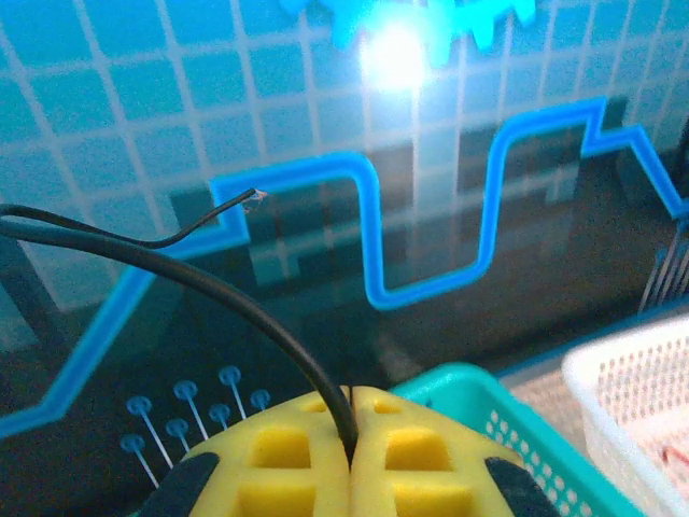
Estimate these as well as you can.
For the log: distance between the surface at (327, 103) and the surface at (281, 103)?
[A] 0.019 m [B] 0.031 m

[B] 0.031 m

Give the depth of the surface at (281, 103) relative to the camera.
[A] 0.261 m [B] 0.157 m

[A] 0.261 m

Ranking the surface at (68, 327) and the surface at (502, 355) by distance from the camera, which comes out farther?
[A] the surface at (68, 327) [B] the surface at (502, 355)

[B] the surface at (502, 355)

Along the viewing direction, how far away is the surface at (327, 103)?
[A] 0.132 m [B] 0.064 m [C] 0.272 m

[C] 0.272 m

